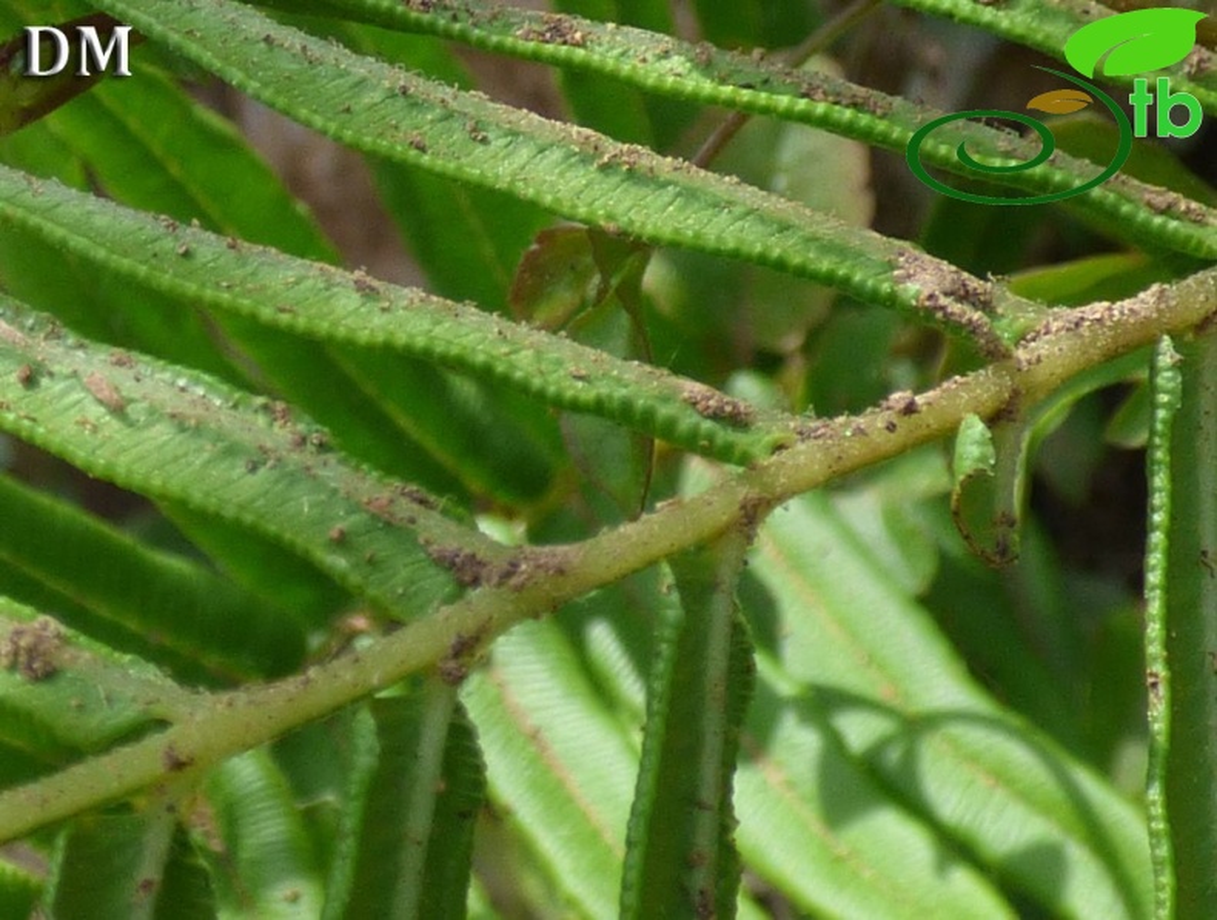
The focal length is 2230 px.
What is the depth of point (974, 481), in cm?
21.5
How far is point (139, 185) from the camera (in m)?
0.304
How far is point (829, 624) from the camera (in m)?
0.295
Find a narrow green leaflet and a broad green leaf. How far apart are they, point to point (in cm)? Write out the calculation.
Narrow green leaflet: pixel (1159, 623), depth ≈ 21.1 cm
Broad green leaf: pixel (407, 811), depth ≈ 21.1 cm
Difference across the image ≈ 7.3 cm
Depth difference = 21.1 - 21.1 = 0.0 cm
Distance = √(difference across the image² + depth difference²) = √(7.3² + 0.0²) = 7.3 cm
